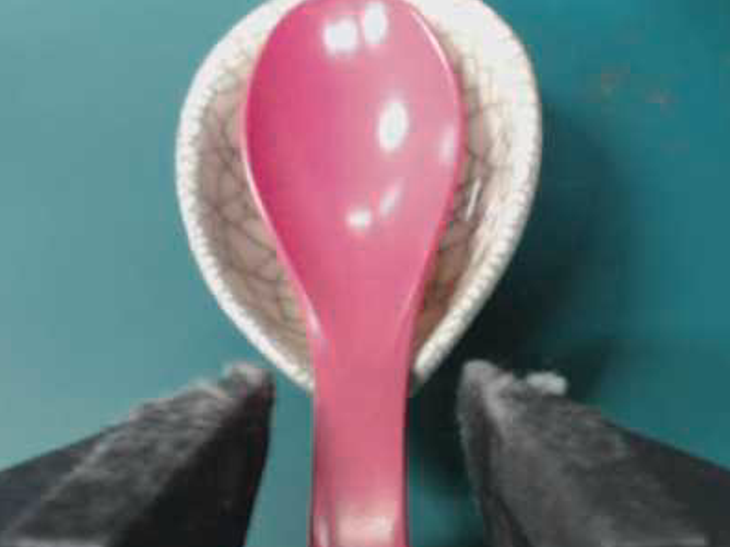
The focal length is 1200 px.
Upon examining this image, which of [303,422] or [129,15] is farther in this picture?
[129,15]

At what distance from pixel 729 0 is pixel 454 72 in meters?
0.08

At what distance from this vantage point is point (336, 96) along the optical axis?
208 millimetres

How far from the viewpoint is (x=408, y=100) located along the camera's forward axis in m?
0.20

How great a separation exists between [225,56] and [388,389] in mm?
75

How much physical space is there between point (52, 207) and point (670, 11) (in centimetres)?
13.2

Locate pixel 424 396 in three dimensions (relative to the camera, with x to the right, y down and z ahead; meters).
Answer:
(0.010, 0.021, 0.205)

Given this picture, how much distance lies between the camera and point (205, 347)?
0.714ft

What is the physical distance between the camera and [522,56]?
20.7 centimetres

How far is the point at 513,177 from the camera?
0.652 ft

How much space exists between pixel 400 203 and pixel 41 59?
0.11m

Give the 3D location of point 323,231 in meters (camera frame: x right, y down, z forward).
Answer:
(-0.007, -0.007, 0.195)

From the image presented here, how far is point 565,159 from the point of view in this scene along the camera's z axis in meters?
0.23

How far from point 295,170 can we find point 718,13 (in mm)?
103

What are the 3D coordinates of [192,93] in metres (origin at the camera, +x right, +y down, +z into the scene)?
(-0.030, -0.032, 0.215)

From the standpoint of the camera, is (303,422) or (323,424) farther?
(303,422)

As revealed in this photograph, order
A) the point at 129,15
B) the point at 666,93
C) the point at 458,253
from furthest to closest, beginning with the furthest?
1. the point at 129,15
2. the point at 666,93
3. the point at 458,253

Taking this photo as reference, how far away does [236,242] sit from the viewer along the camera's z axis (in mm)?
208

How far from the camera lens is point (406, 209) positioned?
7.70 inches

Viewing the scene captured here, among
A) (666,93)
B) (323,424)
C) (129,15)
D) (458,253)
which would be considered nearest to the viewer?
(323,424)

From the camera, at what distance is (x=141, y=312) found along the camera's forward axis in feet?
0.74
